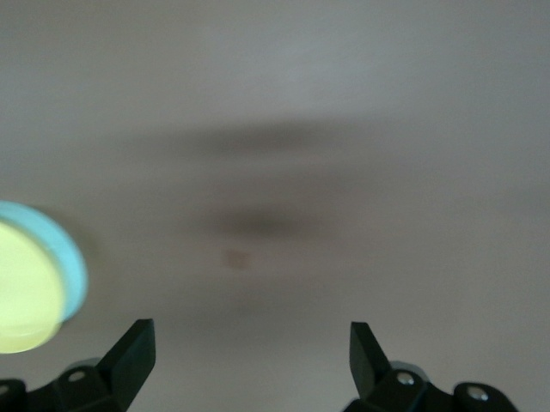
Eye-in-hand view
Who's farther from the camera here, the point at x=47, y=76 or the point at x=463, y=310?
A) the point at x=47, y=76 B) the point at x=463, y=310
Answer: B
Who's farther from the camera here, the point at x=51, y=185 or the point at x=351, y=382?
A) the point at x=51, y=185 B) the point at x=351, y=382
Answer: B
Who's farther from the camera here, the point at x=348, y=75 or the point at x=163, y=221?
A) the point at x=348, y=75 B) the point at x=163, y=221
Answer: B
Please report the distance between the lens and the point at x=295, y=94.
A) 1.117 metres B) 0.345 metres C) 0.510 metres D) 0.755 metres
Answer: B
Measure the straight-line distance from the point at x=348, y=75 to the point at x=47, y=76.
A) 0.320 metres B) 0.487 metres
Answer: A
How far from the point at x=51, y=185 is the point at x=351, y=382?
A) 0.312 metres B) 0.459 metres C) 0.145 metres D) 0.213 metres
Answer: B
